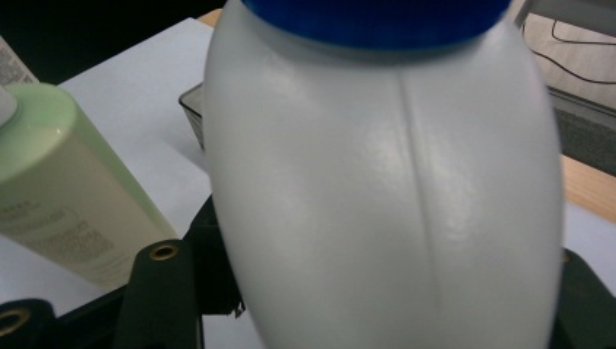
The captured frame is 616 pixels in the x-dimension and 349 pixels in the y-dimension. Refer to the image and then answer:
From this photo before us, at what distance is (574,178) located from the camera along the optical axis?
38.6 centimetres

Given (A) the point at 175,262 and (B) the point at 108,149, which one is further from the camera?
(B) the point at 108,149

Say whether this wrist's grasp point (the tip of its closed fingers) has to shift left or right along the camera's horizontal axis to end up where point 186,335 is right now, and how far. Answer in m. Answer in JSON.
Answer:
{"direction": "left", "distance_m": 0.030}

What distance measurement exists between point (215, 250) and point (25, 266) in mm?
347

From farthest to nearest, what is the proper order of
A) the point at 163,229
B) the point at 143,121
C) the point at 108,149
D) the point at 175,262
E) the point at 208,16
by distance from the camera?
the point at 208,16
the point at 143,121
the point at 163,229
the point at 108,149
the point at 175,262

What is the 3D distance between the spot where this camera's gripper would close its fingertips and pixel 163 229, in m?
0.222

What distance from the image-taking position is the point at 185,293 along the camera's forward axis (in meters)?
0.062

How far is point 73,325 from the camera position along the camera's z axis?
2.62 inches

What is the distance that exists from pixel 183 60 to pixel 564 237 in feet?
1.822

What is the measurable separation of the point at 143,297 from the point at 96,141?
0.521ft

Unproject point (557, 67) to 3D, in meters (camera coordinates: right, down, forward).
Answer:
(1.217, -0.519, 1.527)

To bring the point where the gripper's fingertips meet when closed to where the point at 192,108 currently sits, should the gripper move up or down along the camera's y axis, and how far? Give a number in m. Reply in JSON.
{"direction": "up", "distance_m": 0.075}

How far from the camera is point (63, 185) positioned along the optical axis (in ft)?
0.551

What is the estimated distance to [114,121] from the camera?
42.3 centimetres

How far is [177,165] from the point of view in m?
0.379

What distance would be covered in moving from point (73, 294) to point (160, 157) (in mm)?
166

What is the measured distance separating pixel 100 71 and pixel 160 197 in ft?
0.907

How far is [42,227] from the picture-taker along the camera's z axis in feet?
0.572

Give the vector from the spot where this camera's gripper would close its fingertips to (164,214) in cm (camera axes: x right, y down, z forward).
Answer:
(-16.2, 3.7, 22.7)

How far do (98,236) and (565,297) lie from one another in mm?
238

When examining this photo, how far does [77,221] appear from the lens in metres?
0.188

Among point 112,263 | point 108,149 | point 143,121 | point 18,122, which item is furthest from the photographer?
point 143,121

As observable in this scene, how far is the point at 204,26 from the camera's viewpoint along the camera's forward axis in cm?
56.0

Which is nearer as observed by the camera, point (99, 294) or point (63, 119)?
point (63, 119)

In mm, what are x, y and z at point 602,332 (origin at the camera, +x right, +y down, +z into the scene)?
(50, 27, 54)

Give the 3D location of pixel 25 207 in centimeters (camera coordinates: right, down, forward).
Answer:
(-14.3, 1.7, 15.9)

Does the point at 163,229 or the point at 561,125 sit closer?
the point at 163,229
